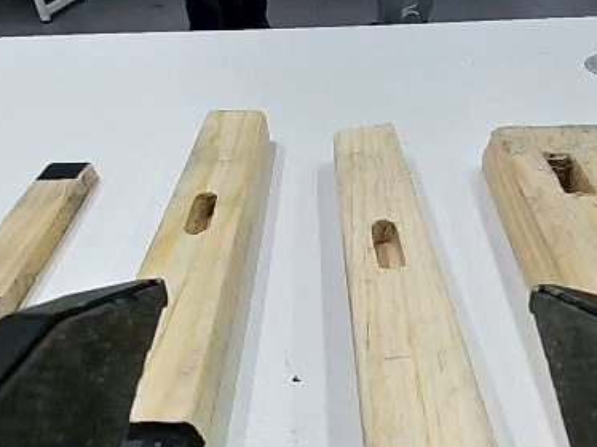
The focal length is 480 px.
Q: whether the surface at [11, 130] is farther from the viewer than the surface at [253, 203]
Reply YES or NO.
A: YES
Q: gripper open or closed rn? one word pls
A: open
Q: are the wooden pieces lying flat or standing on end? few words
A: lying flat on the table
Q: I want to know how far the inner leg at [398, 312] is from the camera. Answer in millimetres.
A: 157 mm
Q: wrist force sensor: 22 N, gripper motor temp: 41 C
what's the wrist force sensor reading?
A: The wrist force sensor reads 22 N.
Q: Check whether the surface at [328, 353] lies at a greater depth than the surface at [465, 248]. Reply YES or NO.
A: NO
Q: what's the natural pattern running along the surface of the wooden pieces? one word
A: grain
